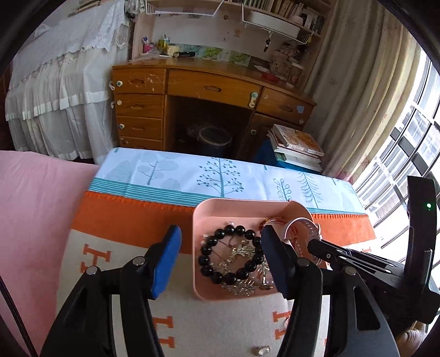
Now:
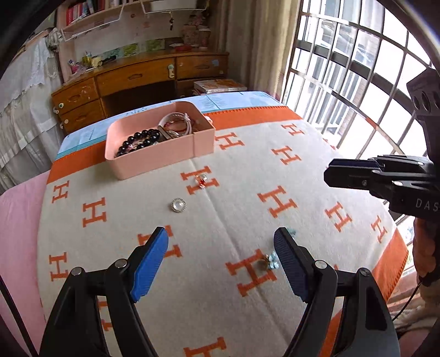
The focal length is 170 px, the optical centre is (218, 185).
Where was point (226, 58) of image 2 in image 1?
[311, 108]
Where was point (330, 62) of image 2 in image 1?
[411, 163]
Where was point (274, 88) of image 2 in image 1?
[352, 170]
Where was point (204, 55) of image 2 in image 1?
[292, 97]
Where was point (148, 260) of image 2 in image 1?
on the gripper
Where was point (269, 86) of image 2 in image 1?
[349, 165]
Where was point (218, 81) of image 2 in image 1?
[298, 133]
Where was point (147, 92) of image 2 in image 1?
[215, 107]
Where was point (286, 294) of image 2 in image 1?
out of view
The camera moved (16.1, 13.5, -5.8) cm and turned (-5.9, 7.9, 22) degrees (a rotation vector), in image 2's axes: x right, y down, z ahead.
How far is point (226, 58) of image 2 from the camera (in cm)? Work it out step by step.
Same point in image 1: (311, 108)
Lens distortion: too large to triangulate
Depth by eye: about 86.1 cm
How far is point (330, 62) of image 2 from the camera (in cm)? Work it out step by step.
Same point in image 1: (411, 163)
Lens distortion: too large to triangulate
Depth by eye: about 49.8 cm
